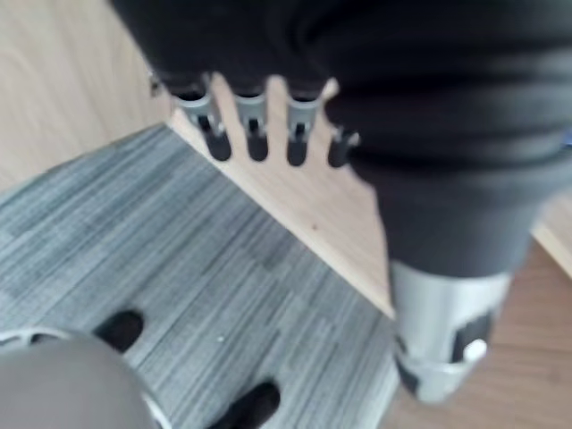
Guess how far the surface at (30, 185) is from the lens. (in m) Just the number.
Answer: 0.483
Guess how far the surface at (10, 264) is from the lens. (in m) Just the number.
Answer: 0.445
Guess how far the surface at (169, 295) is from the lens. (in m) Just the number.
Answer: 0.529
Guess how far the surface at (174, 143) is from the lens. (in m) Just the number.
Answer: 0.612
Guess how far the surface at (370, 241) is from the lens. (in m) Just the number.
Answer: 0.656
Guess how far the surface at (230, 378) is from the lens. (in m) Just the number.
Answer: 0.534
